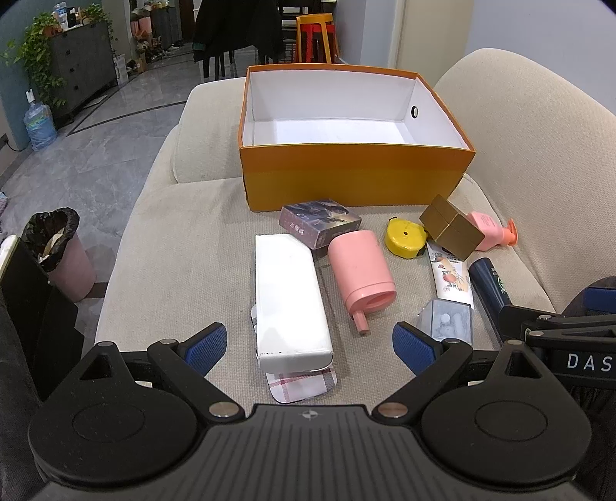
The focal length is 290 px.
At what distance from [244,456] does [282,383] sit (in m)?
0.196

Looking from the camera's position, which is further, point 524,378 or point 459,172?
point 459,172

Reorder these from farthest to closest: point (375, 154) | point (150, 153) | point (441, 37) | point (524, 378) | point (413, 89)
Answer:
point (441, 37) → point (150, 153) → point (413, 89) → point (375, 154) → point (524, 378)

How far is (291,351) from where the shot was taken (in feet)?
0.694

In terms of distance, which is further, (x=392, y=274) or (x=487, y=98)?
(x=487, y=98)

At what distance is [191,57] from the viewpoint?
9.847 ft

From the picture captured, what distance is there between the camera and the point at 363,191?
36.2 centimetres

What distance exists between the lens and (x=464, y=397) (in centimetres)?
5.9

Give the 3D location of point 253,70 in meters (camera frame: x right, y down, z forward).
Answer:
(-0.089, -0.292, 0.380)

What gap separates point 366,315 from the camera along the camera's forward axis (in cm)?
29.4

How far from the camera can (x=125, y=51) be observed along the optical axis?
2564 mm

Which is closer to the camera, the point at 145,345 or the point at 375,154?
the point at 145,345

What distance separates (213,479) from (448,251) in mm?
356

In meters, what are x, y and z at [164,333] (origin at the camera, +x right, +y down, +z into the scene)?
(-0.154, 0.081, 0.269)

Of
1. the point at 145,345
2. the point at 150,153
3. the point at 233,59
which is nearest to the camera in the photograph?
the point at 145,345

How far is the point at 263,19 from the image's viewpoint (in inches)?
58.23

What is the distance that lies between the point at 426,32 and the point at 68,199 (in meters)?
2.366

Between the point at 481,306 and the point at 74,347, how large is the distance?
0.915m

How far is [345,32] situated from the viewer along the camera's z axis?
67.06 inches

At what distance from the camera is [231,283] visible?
0.309 meters

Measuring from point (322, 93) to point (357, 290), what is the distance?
35.6cm

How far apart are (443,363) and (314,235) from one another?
0.222 metres

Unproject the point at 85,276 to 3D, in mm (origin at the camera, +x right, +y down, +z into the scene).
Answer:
(-701, 62, 697)
